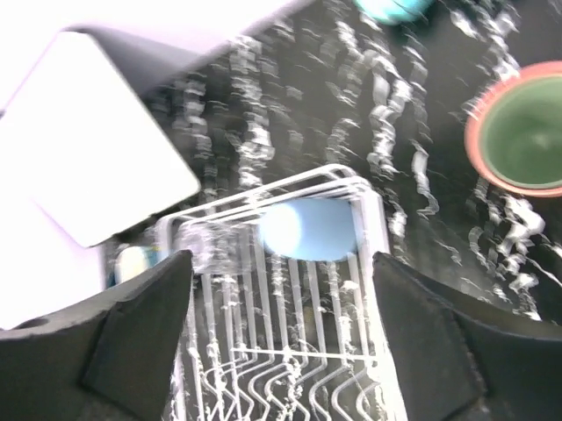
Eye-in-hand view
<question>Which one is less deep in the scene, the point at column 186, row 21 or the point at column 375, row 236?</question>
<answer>The point at column 375, row 236</answer>
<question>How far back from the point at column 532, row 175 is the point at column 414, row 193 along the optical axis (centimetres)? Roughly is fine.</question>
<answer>Roughly 8 centimetres</answer>
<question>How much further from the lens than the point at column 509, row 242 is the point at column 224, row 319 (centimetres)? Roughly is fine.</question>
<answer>Roughly 23 centimetres</answer>
